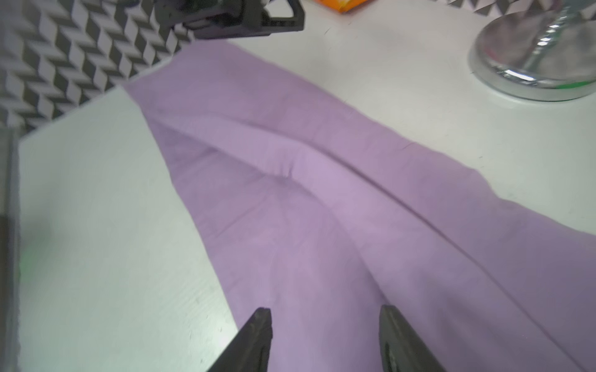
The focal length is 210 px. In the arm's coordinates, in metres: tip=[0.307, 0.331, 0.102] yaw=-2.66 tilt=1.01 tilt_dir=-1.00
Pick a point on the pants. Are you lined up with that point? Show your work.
Pants: at (322, 209)
Spot straight below the gripper: (325, 316)
Gap right in the image ~ 0.002 m
Gap up in the image ~ 0.087 m
Image right, in the arm's axes = (cos(yaw), sin(yaw)) = (cos(-2.66), sin(-2.66)) = (-0.886, -0.463)
Image up, in the arm's axes = (-sin(yaw), cos(yaw)) = (0.463, -0.886)
Move = gap right * image right + gap up * image up = 0.002 * (-0.886, -0.463) + 0.087 * (0.463, -0.886) = (0.039, -0.078) m
Goal = tip + move = (0.307, 0.331) + (0.039, -0.078) = (0.346, 0.253) m
Length of the move = sqrt(0.039**2 + (-0.078)**2) = 0.087 m
Lined up (within 0.02 m)? 0.087 >= 0.02, so no
